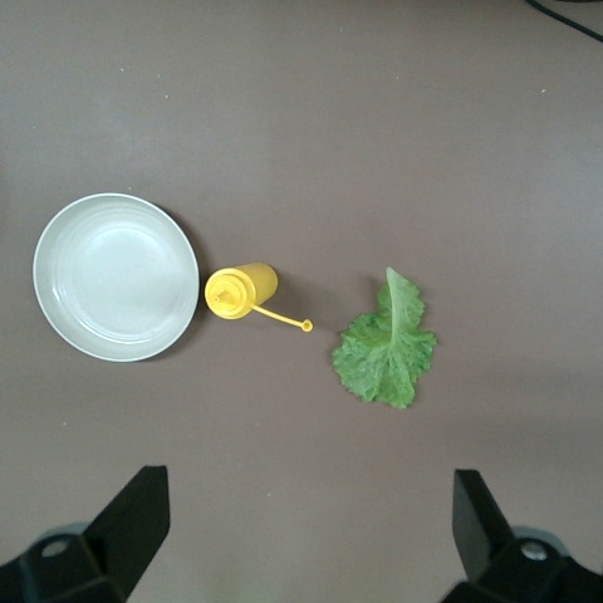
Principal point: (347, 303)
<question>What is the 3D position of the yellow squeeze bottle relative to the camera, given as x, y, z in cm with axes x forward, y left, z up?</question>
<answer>44.1, 10.0, 1.0</answer>
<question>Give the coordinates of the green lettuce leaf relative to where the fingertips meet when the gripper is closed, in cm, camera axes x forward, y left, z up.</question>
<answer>41.1, -5.5, 0.2</answer>
